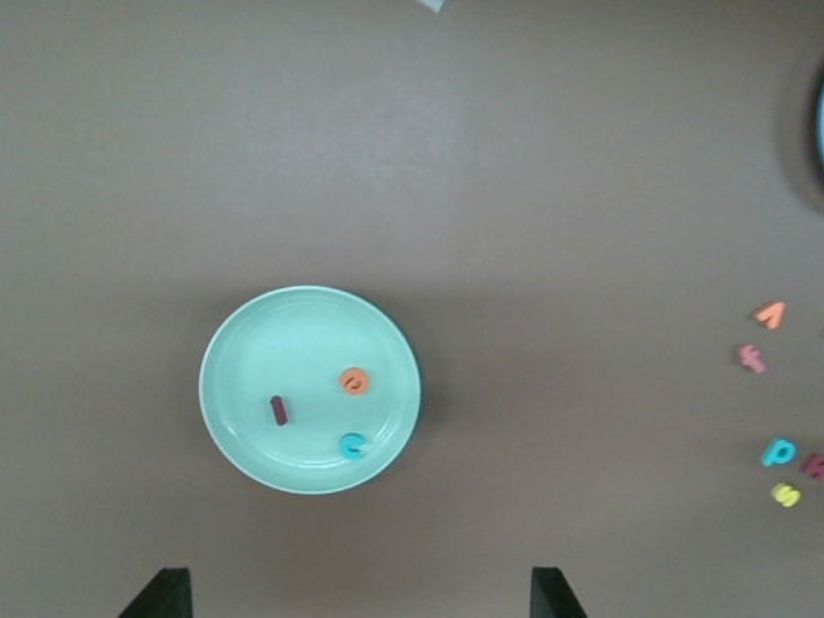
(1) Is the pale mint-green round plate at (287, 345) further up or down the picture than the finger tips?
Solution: up
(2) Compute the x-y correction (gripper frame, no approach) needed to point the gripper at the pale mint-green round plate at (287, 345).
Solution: 0.093 m to the left; 0.046 m up
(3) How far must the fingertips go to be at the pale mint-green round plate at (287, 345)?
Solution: 0.383 m
